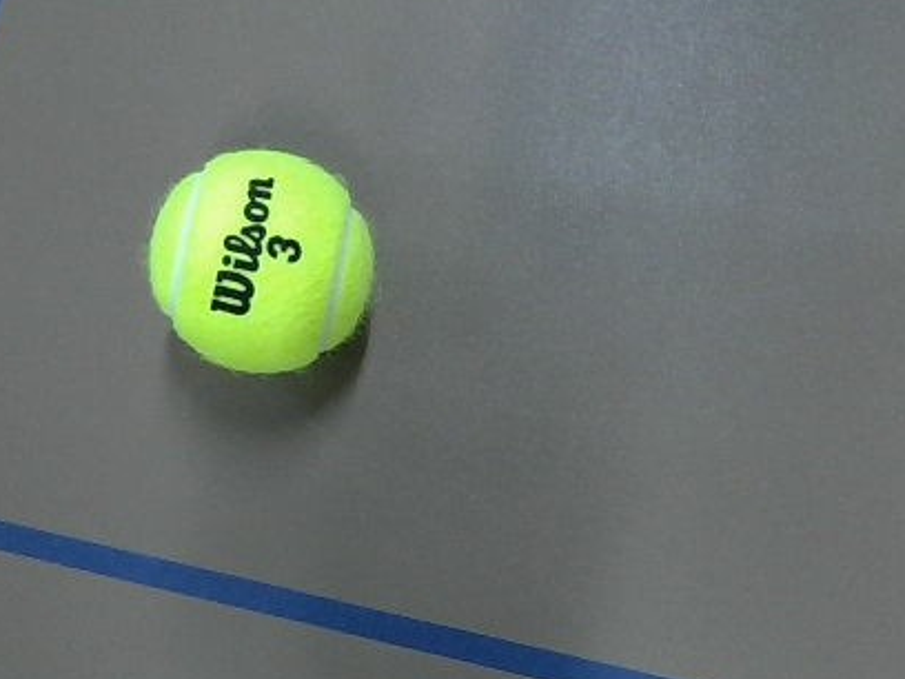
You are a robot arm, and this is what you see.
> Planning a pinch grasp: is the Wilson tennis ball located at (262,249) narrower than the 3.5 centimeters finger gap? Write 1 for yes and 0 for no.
0
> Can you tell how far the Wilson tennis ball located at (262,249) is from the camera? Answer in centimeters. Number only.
29.2
